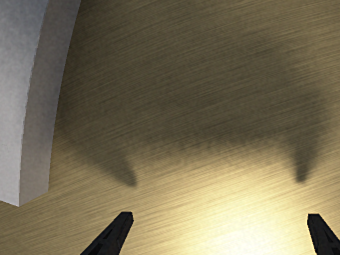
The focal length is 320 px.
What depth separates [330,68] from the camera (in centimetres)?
15.8

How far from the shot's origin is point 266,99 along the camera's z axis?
0.165 m

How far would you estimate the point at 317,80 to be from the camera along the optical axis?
15.9cm

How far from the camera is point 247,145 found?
0.553 ft

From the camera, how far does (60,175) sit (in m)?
0.189

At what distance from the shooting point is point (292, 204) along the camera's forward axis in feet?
0.544

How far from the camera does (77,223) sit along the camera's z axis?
19.0 cm

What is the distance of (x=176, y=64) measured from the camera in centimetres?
17.3

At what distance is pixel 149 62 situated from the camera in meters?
0.175
